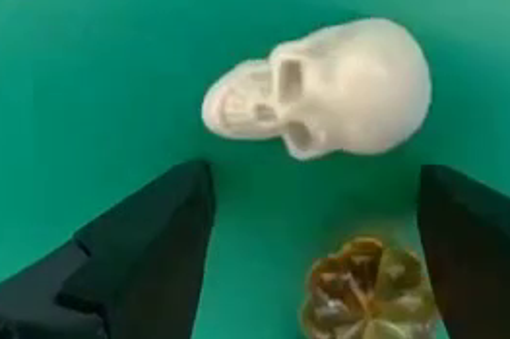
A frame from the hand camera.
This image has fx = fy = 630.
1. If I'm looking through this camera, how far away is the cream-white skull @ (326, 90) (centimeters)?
9.5
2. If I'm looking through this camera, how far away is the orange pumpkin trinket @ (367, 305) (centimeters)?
10.2
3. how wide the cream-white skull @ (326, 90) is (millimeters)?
19
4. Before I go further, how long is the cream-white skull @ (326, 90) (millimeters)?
35
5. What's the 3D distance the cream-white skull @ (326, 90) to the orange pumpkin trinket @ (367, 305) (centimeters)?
3.7
